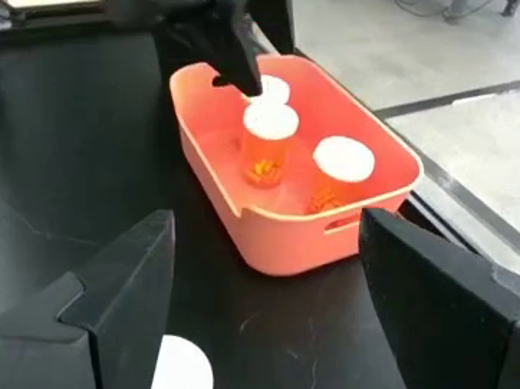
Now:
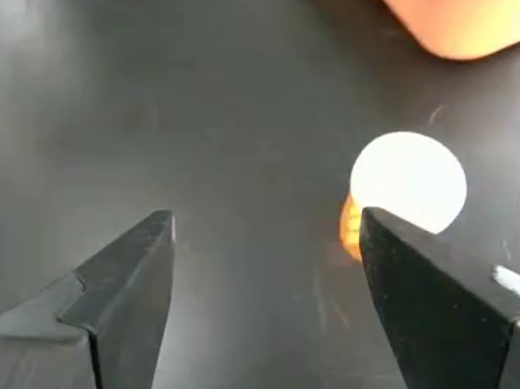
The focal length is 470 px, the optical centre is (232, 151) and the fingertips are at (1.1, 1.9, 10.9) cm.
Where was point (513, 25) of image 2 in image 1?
[304, 252]
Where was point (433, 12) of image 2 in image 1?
[243, 233]
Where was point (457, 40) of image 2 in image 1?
[267, 260]
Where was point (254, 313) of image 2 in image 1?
out of view
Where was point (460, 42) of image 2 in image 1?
[269, 261]
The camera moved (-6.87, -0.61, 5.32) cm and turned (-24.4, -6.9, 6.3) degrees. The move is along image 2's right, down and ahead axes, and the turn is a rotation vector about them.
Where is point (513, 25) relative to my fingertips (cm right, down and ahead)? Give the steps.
Match in image 1: (304, 252)
Lens distortion: small
Without the rotation = (304, 252) rotated by (24.4, 6.9, -6.3) degrees = (364, 37)
Parallax in x = 364 − 513 = -149 px
Pixels from centre = 364 − 232 = 132 px
Depth = (focal length × move right − pixels from centre × move ahead) ÷ parallax = (470 × (-6.87) − 132 × 5.32) ÷ (-149) = (-3228.9 − 702.24) ÷ (-149) = -3931.14 ÷ (-149) = 26.4 cm
Right of the camera ≈ 16.0 cm
Down from the camera ≈ -7.2 cm
From the fingertips = (right, down, depth) − fingertips = (16.0, -7.2, 26.4) − (1.1, 1.9, 10.9) = (14.9, -9.1, 15.5) cm
Is that point where the fingertips would close? no
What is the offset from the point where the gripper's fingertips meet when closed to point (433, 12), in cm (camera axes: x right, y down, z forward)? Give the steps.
Match in image 1: (243, 233)
Lens distortion: small
Without the rotation = (243, 233) rotated by (24.4, 6.9, -6.3) degrees = (299, 24)
Parallax in x = 299 − 433 = -134 px
Pixels from centre = 299 − 232 = 67 px
Depth = (focal length × move right − pixels from centre × move ahead) ÷ parallax = (470 × (-6.87) − 67 × 5.32) ÷ (-134) = (-3228.9 − 356.44) ÷ (-134) = -3585.34 ÷ (-134) = 26.8 cm
Right of the camera = (x − centre x) × depth ÷ focal length = (433 − 232) × 26.8 ÷ 470 = 11.5 cm
Down from the camera = (y − centre y) × depth ÷ focal length = (12 − 151) × 26.8 ÷ 470 = -7.9 cm
From the fingertips = (right, down, depth) − fingertips = (11.5, -7.9, 26.8) − (1.1, 1.9, 10.9) = (10.4, -9.8, 15.9) cm
Is that point where the fingertips would close? no
